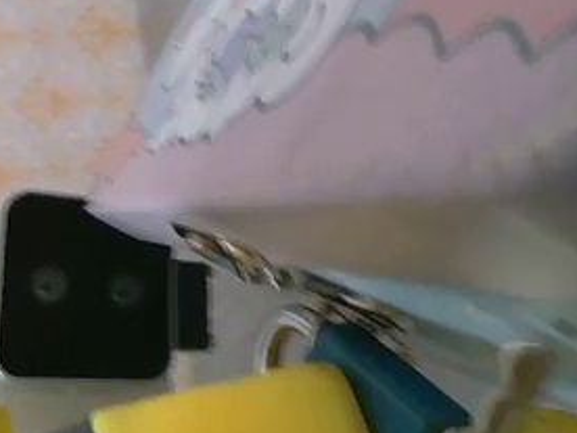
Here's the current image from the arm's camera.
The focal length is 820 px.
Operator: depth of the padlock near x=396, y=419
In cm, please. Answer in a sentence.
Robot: Relative to the camera, the padlock near x=396, y=419 sits at a depth of 10.0 cm.
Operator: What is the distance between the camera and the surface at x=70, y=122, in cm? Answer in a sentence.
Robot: Looking through the camera, the surface at x=70, y=122 is about 78.9 cm away.
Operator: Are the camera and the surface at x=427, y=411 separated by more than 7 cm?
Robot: Yep.
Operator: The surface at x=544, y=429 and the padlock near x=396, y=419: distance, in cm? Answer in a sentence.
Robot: The surface at x=544, y=429 and the padlock near x=396, y=419 sit about 1.9 cm from each other.
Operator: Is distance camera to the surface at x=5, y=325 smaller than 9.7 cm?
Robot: Nope.
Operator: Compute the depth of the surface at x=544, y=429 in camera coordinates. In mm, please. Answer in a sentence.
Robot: In camera coordinates, the surface at x=544, y=429 has a depth of 86 mm.
